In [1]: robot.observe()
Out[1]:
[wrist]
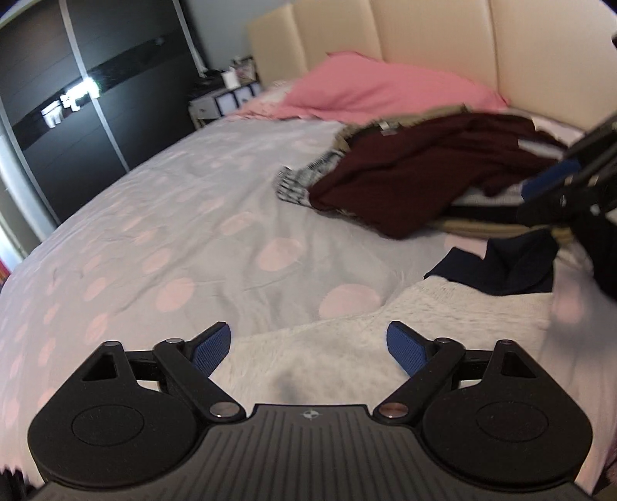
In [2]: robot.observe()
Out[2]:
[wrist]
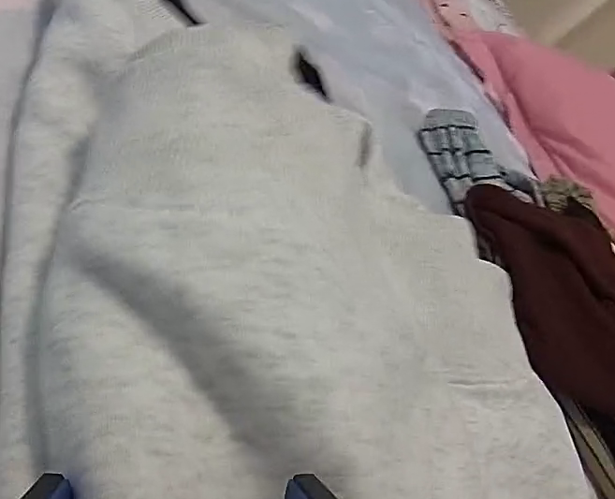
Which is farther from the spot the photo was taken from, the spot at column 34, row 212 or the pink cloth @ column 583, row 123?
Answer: the pink cloth @ column 583, row 123
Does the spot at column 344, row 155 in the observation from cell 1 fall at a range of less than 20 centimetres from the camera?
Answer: no
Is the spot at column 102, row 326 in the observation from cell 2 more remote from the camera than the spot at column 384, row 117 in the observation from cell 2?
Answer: no
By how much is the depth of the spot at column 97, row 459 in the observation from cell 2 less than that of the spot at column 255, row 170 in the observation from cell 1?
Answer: 49.8 centimetres
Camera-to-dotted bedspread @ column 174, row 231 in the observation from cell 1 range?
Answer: roughly 52.9 centimetres
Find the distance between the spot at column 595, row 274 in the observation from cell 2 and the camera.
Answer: roughly 55.7 centimetres
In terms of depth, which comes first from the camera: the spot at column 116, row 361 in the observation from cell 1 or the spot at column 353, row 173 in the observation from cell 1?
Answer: the spot at column 116, row 361 in the observation from cell 1
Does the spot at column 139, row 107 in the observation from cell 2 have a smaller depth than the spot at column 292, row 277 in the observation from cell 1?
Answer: yes
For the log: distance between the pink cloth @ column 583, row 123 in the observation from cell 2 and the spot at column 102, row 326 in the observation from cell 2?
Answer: roughly 105.1 centimetres
